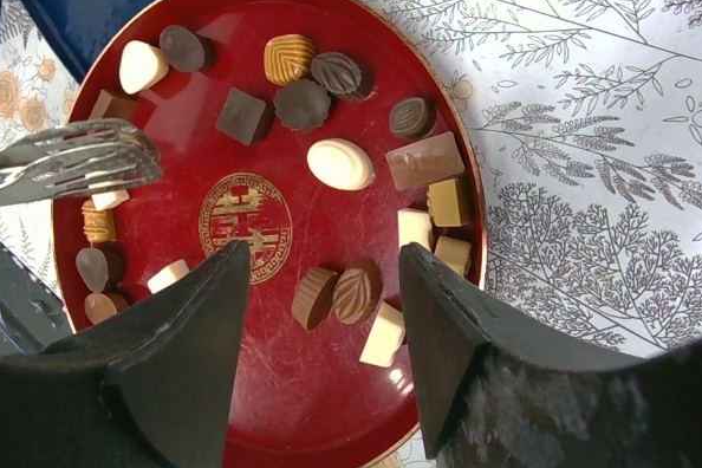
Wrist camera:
Q: which way to nudge the arm for the chocolate at (301, 102), left or right
Tell me briefly.
A: Going by the photo, left.
Q: how far is the red plate at (323, 409) away from the gripper tips
A rough figure will do. Tell me briefly.
A: I'd put it at 189 millimeters.
Q: How far past the fingertips, in the pointing direction, is the chocolate at (301, 102)? A rough figure will do. Tell me briefly.
A: 136 millimeters forward.
